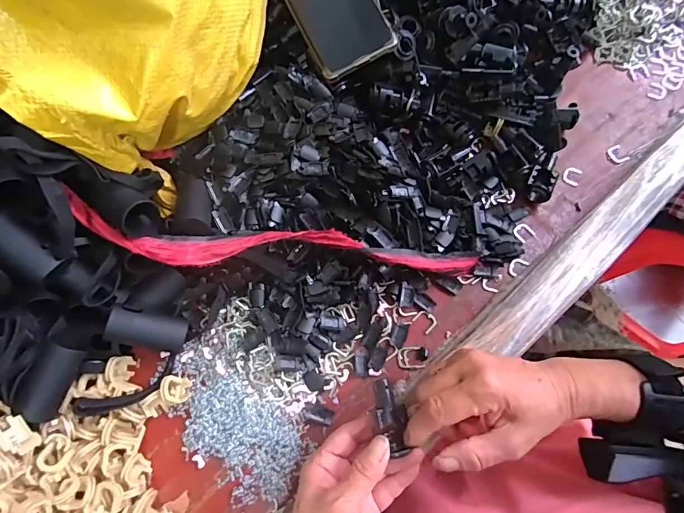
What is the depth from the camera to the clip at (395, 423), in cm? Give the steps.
Edge pixels: (379, 379), (404, 455)
Physical size across the line of sight ≈ 5.9 cm
Size in the image = √((404 − 379)² + (455 − 379)²) = 80 px
Focal length ≈ 410 px
Distance = focal length × physical size ÷ size in the image = 410 × 5.9 ÷ 80 = 30.2 cm
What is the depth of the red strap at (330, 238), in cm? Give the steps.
Edge pixels: (70, 208), (469, 271)
Physical size across the line of sight ≈ 33.9 cm
Size in the image = √((469 − 70)² + (271 − 208)²) = 404 px
Distance = focal length × physical size ÷ size in the image = 410 × 33.9 ÷ 404 = 34.4 cm
